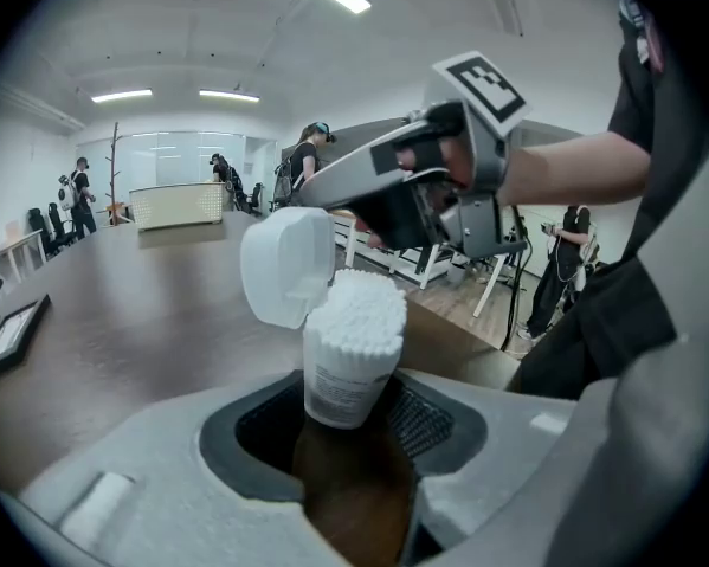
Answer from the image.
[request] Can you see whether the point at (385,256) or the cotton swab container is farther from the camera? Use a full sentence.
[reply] Of the point at (385,256) and the cotton swab container, the more distant from the viewpoint is the point at (385,256).
